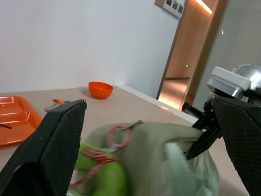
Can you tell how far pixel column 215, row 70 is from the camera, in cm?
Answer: 24.9
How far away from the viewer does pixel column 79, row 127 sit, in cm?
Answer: 9.4
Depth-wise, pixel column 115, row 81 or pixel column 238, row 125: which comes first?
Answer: pixel column 238, row 125
